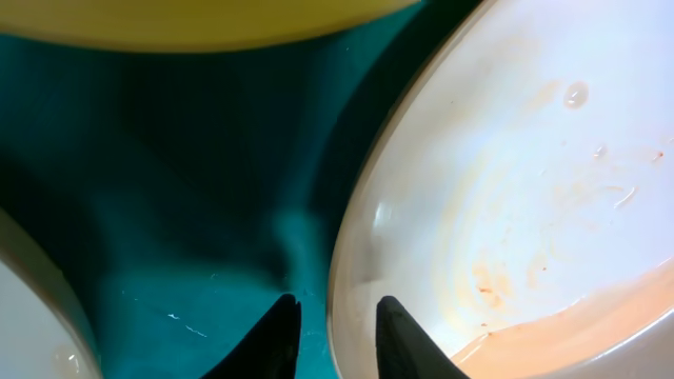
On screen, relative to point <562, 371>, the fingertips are higher.
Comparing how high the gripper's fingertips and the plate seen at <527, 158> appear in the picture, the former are lower.
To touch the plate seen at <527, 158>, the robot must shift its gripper 2 inches right, 2 inches up and 1 inch forward.
